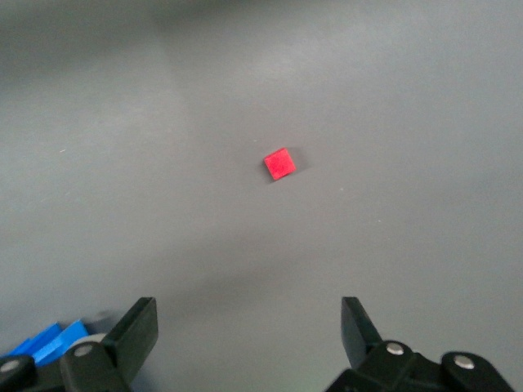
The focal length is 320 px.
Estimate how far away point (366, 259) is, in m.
0.550
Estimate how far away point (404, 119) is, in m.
0.502
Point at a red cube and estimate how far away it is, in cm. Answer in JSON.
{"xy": [280, 165], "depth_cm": 50.6}
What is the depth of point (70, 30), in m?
0.467
